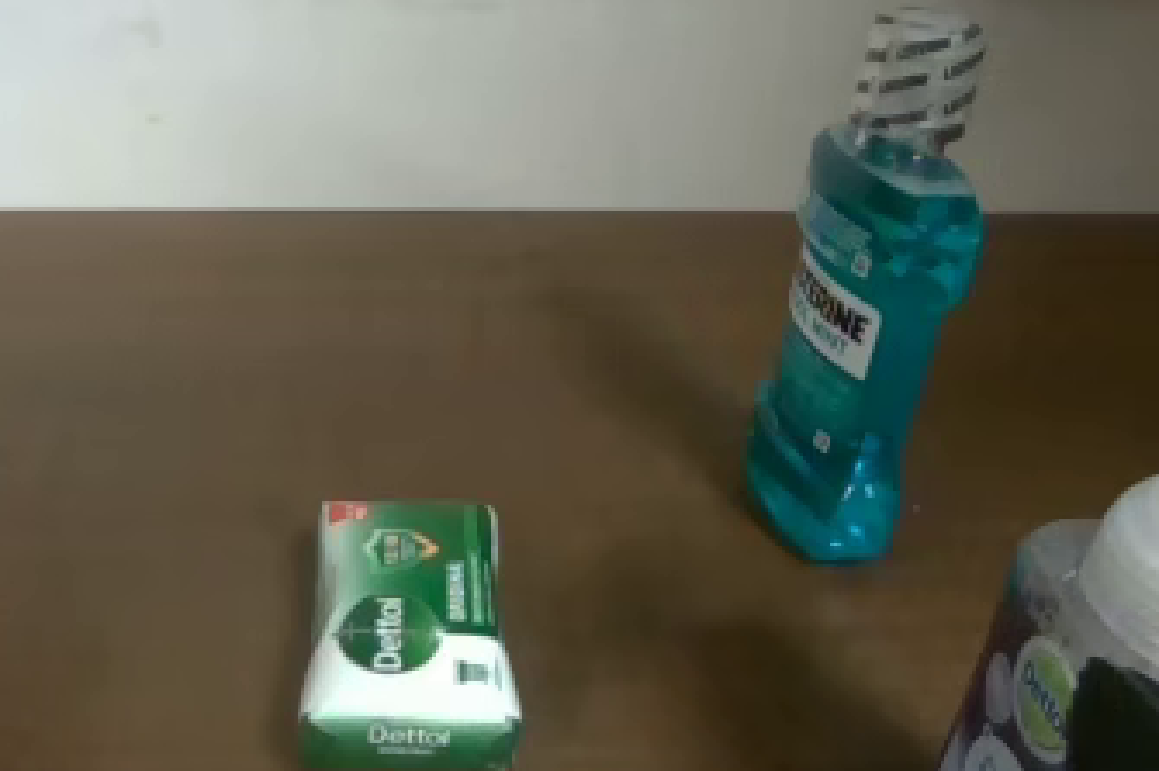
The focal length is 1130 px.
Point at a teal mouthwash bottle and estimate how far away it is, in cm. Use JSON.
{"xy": [890, 212], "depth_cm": 32.8}
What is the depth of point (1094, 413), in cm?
47.6
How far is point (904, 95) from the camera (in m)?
0.322
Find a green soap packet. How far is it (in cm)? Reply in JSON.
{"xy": [406, 682], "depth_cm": 28.9}
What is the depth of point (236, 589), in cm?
35.8
